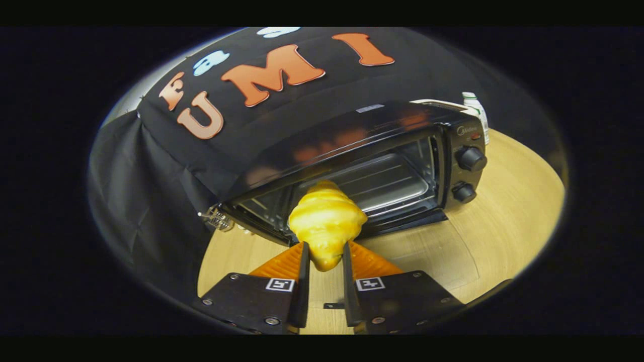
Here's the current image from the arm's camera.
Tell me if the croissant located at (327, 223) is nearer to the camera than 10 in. Yes.
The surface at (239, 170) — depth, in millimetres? It's about 866 mm away.
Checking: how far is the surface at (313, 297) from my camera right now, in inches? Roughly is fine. 7 in from the camera.
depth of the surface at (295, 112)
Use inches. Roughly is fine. Somewhere near 23 in.
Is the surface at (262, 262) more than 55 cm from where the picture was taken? No.
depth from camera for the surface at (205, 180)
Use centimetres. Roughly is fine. Somewhere near 88 cm.
